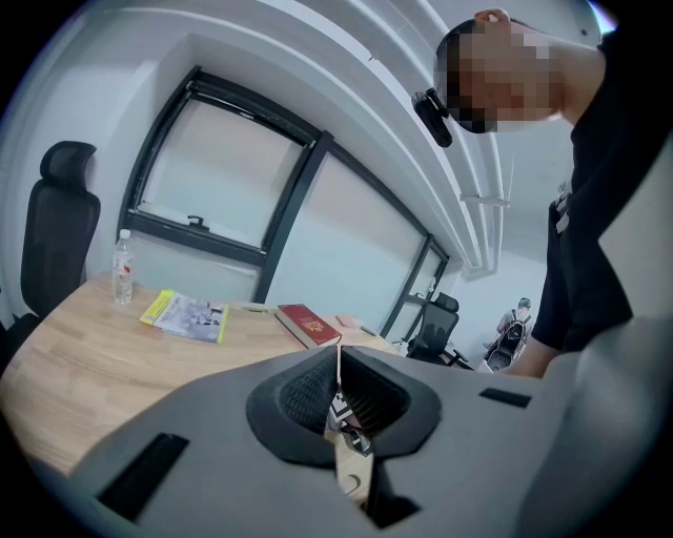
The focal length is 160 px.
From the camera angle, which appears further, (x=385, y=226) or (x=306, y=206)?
(x=385, y=226)

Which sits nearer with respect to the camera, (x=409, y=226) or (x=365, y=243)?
(x=365, y=243)

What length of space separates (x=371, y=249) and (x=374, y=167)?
725 millimetres

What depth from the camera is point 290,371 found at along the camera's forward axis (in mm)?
68

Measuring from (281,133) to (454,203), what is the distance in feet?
5.241

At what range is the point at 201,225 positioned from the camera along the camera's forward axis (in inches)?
28.58

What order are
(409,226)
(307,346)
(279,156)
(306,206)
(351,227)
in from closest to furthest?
(307,346), (279,156), (306,206), (351,227), (409,226)

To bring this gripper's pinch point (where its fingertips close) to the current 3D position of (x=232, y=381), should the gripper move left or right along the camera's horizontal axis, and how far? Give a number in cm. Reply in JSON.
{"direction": "left", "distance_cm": 5.4}

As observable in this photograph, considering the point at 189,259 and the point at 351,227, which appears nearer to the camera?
the point at 189,259

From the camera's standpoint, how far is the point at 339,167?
1.053 meters

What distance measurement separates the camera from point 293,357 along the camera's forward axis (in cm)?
8.4

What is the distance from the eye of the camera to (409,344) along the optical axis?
66.86 inches

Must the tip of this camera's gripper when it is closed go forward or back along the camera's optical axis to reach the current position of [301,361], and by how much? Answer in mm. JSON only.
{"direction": "back", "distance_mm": 30}

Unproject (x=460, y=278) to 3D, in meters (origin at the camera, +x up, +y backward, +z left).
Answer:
(-0.190, -2.450, -2.237)

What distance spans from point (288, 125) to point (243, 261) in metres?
0.862

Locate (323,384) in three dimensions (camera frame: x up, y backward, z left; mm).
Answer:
(-68, -81, 8)

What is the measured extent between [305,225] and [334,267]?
0.436 metres

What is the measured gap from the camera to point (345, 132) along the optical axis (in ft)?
2.584

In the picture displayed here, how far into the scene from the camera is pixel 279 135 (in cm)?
75.7

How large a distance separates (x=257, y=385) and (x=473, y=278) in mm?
3899

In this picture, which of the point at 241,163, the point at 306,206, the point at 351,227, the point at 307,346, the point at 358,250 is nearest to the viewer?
the point at 307,346

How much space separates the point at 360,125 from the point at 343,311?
4.920ft

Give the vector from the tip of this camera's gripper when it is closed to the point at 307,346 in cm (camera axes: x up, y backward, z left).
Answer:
(-24.6, -45.8, 11.9)

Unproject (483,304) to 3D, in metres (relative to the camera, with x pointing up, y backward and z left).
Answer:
(-0.709, -2.445, -2.907)

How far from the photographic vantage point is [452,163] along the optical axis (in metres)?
0.848

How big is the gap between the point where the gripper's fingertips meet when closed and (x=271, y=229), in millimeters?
944

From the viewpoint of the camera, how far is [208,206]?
0.725 metres
